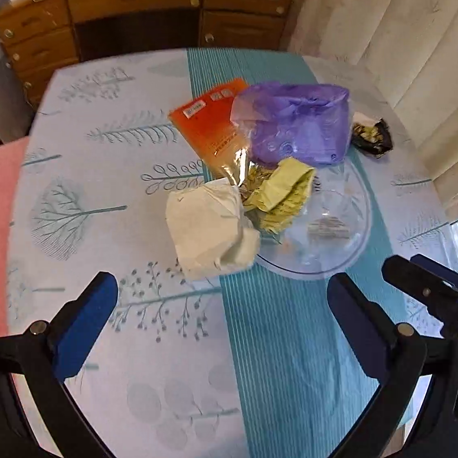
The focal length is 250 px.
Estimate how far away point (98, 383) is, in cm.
17.6
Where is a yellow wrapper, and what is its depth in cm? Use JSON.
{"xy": [282, 193], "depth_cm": 24.4}
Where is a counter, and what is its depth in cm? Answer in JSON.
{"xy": [90, 156], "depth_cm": 27.9}
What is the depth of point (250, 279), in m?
0.240
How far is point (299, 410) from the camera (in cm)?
18.3
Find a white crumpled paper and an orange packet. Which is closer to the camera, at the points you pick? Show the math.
White crumpled paper: pixel (211, 230), depth ≈ 20.2 cm
Orange packet: pixel (211, 122), depth ≈ 29.5 cm
Comparison: 20.2 < 29.5
Answer: white crumpled paper
